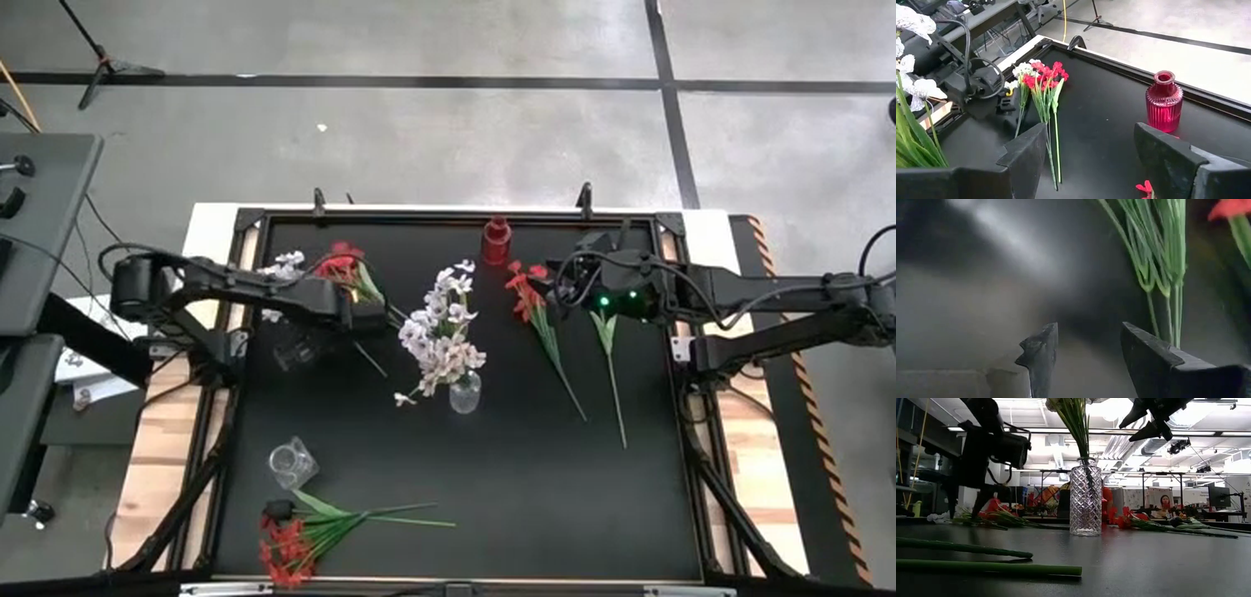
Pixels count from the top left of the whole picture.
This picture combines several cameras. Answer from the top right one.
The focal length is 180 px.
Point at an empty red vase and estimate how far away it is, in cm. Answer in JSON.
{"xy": [1164, 102], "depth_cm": 29.3}
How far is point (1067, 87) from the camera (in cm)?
53.1
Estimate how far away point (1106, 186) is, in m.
0.320
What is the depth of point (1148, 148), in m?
0.088
